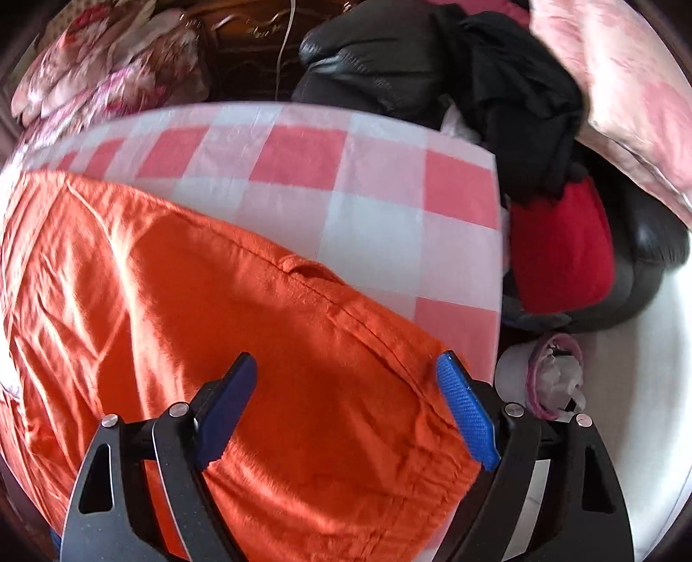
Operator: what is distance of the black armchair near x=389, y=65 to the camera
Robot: 229 mm
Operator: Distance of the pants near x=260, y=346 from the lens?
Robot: 109 mm
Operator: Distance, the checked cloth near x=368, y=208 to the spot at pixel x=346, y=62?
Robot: 231 mm
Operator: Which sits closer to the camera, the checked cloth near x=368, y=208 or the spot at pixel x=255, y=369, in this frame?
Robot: the spot at pixel x=255, y=369
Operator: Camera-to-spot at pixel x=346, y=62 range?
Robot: 226 mm
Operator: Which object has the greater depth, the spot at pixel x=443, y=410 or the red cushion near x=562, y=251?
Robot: the red cushion near x=562, y=251
